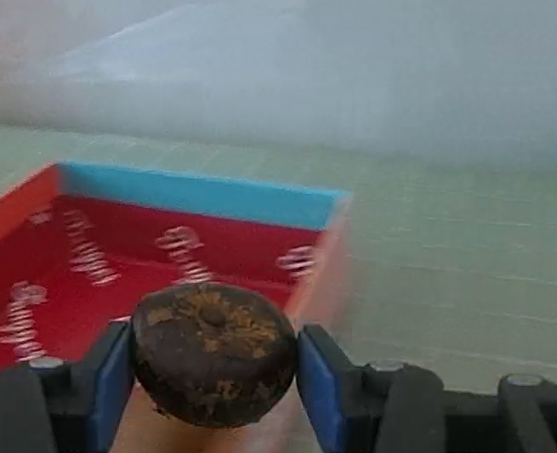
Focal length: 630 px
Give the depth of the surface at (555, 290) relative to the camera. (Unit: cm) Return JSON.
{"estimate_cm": 30.4}
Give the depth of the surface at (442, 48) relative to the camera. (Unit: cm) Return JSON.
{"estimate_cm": 43.0}
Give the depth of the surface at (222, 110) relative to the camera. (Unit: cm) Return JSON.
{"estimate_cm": 51.2}
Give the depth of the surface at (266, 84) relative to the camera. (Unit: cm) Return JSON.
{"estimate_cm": 48.9}
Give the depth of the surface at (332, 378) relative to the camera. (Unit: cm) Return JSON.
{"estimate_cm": 10.2}
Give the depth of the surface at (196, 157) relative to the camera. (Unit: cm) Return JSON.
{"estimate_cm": 46.7}
